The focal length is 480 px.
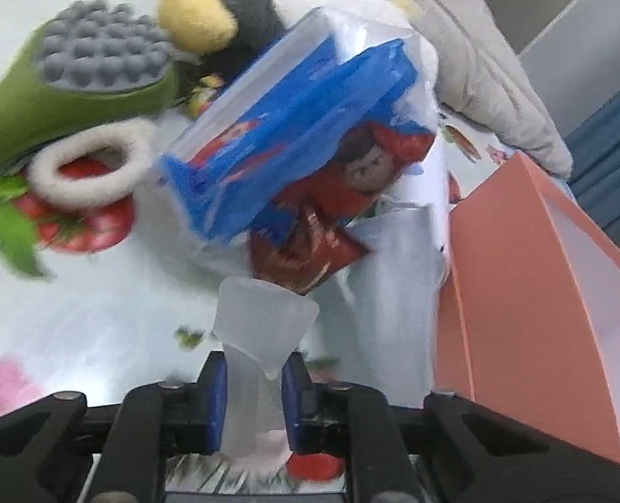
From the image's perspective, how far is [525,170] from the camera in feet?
1.089

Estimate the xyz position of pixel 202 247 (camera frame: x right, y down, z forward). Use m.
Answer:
(-0.051, -0.002, 0.223)

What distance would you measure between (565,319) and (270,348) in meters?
0.189

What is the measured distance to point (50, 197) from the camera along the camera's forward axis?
0.206 metres

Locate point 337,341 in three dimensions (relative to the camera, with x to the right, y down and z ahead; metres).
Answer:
(0.017, 0.054, 0.281)

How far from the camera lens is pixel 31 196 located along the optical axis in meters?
0.209

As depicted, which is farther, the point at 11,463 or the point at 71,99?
the point at 71,99

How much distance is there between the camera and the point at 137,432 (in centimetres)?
7.6

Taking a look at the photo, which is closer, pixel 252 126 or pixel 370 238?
pixel 252 126

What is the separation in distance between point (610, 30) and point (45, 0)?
222.3cm

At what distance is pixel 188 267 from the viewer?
0.805ft

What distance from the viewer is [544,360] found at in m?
0.246

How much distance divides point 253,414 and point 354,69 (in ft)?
0.482

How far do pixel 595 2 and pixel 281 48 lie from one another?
201.4 centimetres

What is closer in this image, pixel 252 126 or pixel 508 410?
pixel 252 126

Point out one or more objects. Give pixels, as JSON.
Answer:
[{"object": "clear bag", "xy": [258, 357]}]

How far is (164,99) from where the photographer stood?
277 mm

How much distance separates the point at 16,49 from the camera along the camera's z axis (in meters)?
0.249
